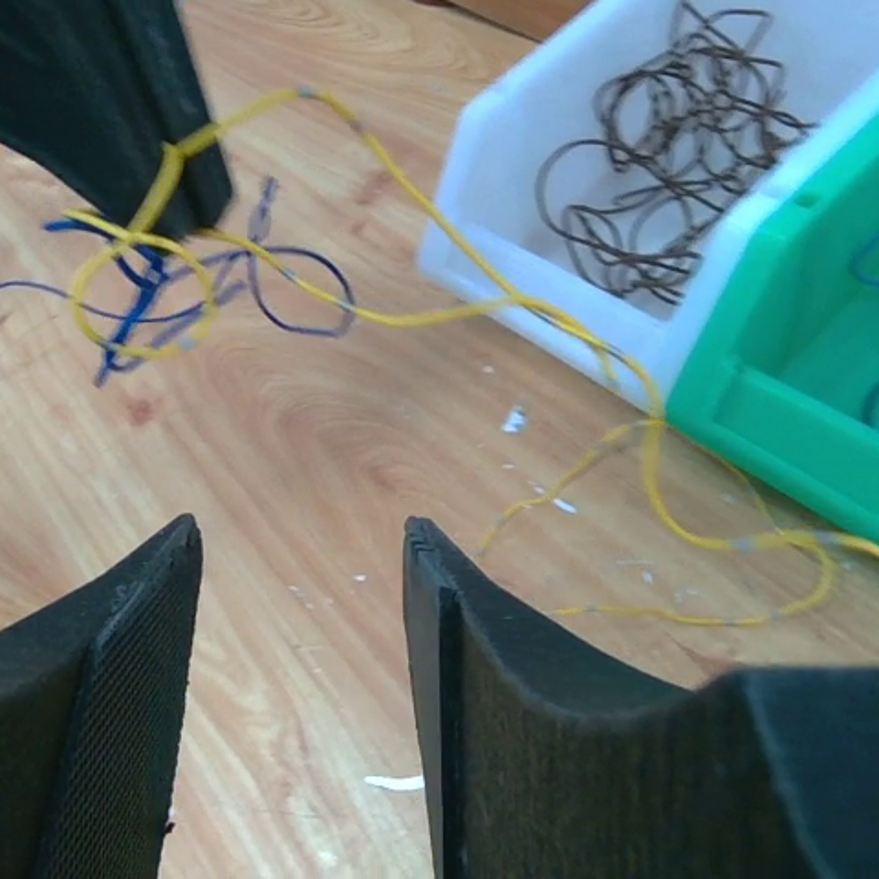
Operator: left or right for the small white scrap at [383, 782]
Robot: right
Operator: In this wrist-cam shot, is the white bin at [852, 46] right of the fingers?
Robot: yes
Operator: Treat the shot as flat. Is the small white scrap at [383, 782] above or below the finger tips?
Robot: below
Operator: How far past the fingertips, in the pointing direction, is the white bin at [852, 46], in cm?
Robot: 23
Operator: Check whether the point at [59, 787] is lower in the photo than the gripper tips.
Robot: yes
